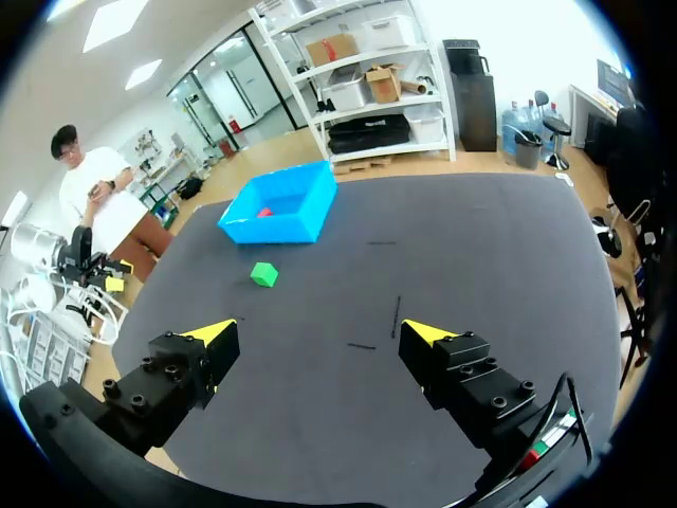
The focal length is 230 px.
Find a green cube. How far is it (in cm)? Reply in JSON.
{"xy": [266, 274], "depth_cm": 36.3}
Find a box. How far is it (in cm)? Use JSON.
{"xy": [276, 231], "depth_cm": 40.5}
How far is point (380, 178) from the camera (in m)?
0.460
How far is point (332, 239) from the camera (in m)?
0.394
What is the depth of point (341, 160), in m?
1.918
